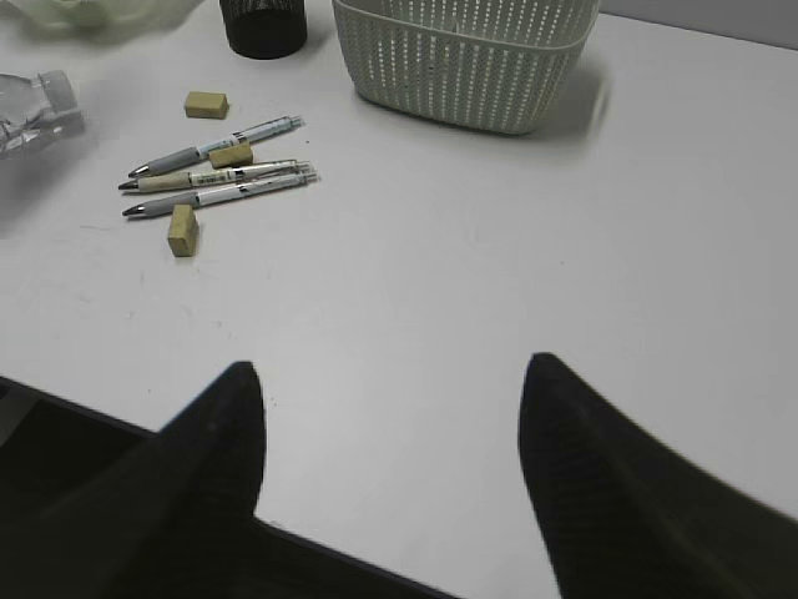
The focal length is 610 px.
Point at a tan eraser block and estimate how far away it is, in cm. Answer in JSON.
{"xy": [183, 230], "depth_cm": 42.0}
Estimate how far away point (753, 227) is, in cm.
45.5
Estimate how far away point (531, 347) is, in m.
0.390
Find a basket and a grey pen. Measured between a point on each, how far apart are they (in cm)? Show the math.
Basket: at (486, 65), depth ≈ 46.1 cm
Grey pen: at (187, 156), depth ≈ 48.7 cm
Gap in the image plane ≈ 24.2 cm
Depth gap = 48.7 − 46.1 = 2.6 cm
Total distance = √(gap in the image plane² + depth gap²) = √(24.2² + 2.6²) = 24.3 cm
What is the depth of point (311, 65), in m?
0.578
